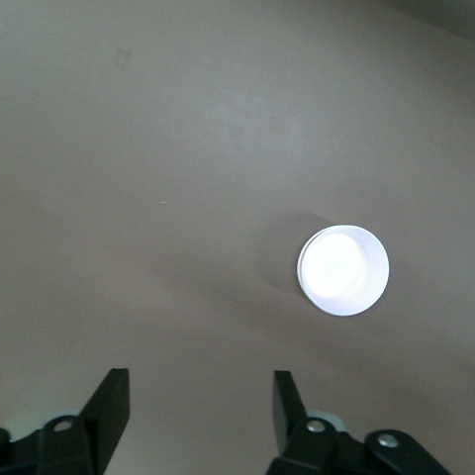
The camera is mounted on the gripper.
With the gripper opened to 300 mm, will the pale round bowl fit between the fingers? yes
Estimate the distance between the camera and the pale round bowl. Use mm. roughly 550 mm
